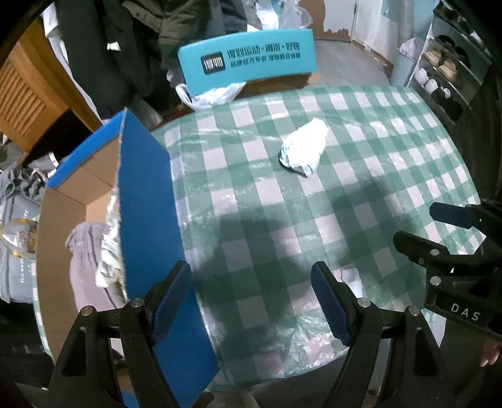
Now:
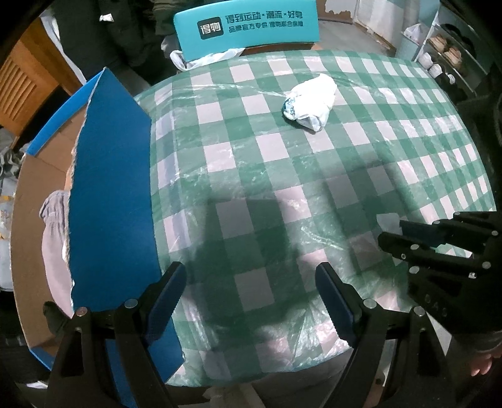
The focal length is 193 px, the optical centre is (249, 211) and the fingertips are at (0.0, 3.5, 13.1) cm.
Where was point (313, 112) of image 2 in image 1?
[303, 162]
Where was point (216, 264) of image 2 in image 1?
[221, 292]
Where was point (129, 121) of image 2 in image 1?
[152, 160]
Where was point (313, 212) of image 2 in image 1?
[303, 249]
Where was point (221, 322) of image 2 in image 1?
[226, 338]
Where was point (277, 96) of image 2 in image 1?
[275, 140]
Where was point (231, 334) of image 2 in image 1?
[233, 347]
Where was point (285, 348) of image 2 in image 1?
[278, 359]
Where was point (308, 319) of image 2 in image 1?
[296, 336]
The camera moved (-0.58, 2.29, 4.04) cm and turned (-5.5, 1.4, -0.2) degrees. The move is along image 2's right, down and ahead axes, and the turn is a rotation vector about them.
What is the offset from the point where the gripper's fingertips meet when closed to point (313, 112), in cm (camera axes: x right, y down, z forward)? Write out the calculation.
Same point in image 1: (303, 162)
Lens distortion: too large to triangulate
Depth by eye ~ 17.8 cm
Right of the camera ~ 6.7 cm
Down from the camera ~ -10.6 cm
Offset = (right, down, depth) - fingertips = (6.7, -10.6, 17.8) - (0.0, 3.5, 13.1) = (6.7, -14.1, 4.7) cm
Is that point where the fingertips would close? no
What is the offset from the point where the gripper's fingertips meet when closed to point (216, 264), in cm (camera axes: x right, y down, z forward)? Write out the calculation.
Same point in image 1: (221, 292)
Lens distortion: small
Without the rotation = (221, 292) rotated by (5.5, -1.4, 0.2) degrees = (217, 271)
Parallax in y = 271 - 264 = 7 px, too small to triangulate
Depth by eye ~ 16.8 cm
Right of the camera ~ -3.1 cm
Down from the camera ~ 4.7 cm
Offset = (right, down, depth) - fingertips = (-3.1, 4.7, 16.8) - (0.0, 3.5, 13.1) = (-3.1, 1.2, 3.7) cm
Is that point where the fingertips would close? no
